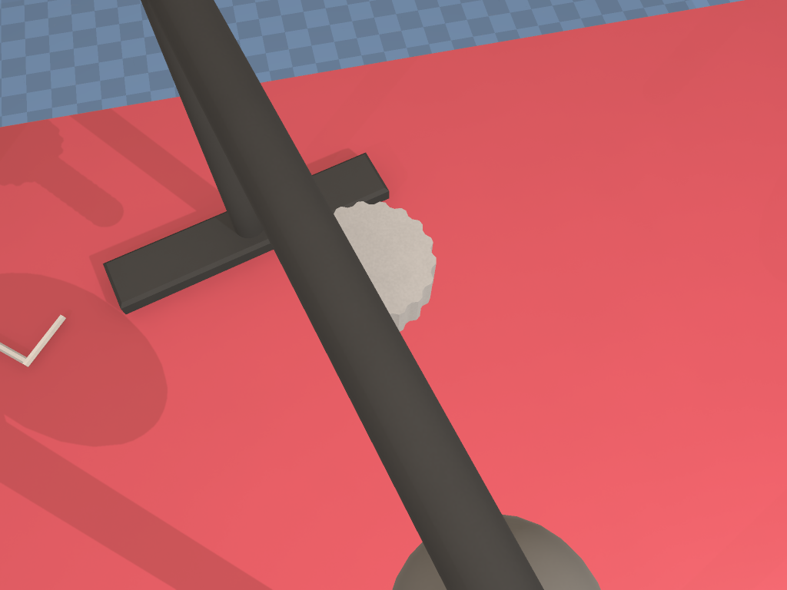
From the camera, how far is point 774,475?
34.0cm

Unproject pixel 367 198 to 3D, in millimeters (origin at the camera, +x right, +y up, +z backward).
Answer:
(-15, 55, -389)

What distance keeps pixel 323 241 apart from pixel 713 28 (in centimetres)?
41.4

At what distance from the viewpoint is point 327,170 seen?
1.293 ft

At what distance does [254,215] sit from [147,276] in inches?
2.65

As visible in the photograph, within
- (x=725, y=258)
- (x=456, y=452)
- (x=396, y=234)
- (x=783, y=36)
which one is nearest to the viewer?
(x=456, y=452)

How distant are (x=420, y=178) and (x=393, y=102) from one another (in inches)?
2.31

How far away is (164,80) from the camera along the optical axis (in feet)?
4.786

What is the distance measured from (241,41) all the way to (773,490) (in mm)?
1438

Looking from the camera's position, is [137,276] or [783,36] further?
[783,36]

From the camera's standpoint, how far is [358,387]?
14.7 cm

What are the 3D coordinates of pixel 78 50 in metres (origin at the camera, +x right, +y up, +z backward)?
(-0.689, 0.535, -1.488)

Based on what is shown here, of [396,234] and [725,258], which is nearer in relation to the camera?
[396,234]

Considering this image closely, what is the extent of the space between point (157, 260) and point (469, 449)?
19.4 centimetres

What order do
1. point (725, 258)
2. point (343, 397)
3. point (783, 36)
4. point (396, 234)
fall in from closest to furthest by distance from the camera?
point (396, 234), point (343, 397), point (725, 258), point (783, 36)

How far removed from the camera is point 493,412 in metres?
0.351

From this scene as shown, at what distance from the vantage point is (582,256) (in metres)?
0.388

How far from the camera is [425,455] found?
5.47 inches

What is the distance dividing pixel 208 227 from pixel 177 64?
5.37 inches

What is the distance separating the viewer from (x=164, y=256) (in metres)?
0.370

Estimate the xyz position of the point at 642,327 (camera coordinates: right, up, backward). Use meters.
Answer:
(0.136, -0.018, -0.371)

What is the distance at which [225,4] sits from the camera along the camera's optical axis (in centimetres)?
154.8

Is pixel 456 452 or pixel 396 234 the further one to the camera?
pixel 396 234
